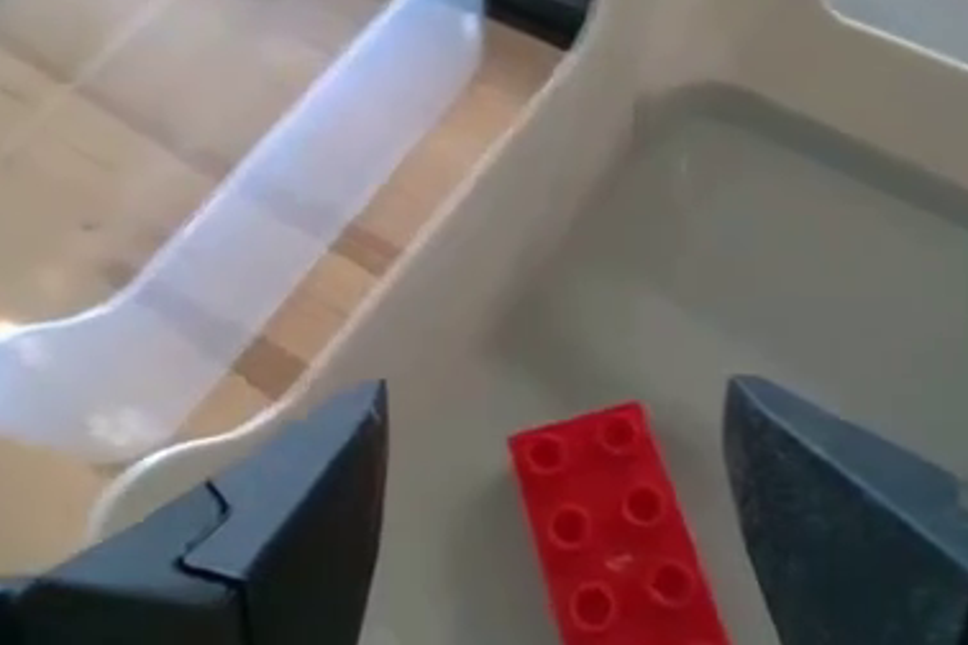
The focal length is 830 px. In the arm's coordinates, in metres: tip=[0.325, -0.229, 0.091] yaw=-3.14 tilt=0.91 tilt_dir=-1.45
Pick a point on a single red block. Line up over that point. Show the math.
Single red block: pixel (621, 559)
Going straight down, the gripper lands at: (592, 523)
Error right in the image ≈ 0.005 m
Error up in the image ≈ -0.007 m
Image right, in the arm's axes = (cos(yaw), sin(yaw)) = (cos(-3.14), sin(-3.14)) = (-1.000, -0.002)
Image up, in the arm's axes = (-sin(yaw), cos(yaw)) = (0.002, -1.000)
Move = error right × image right + error up × image up = 0.005 × (-1.000, -0.002) + (-0.007) × (0.002, -1.000) = (-0.005, 0.007) m
New position = tip + move = (0.325, -0.229) + (-0.005, 0.007) = (0.320, -0.222) m
Length of the move = √((-0.005)² + 0.007²) = 0.009 m
Lined up already (within 0.02 m)? 0.009 < 0.02, so yes
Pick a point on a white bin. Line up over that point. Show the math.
White bin: pixel (935, 293)
Going straight down, the gripper lands at: (592, 523)
Error right in the image ≈ 0.088 m
Error up in the image ≈ 0.061 m
Image right, in the arm's axes = (cos(yaw), sin(yaw)) = (cos(-3.14), sin(-3.14)) = (-1.000, -0.002)
Image up, in the arm's axes = (-sin(yaw), cos(yaw)) = (0.002, -1.000)
Move = error right × image right + error up × image up = 0.088 × (-1.000, -0.002) + 0.061 × (0.002, -1.000) = (-0.088, -0.061) m
New position = tip + move = (0.325, -0.229) + (-0.088, -0.061) = (0.237, -0.290) m
Length of the move = √((-0.088)² + (-0.061)²) = 0.107 m
Lined up already (within 0.02 m)? 0.107 ≥ 0.02, so no
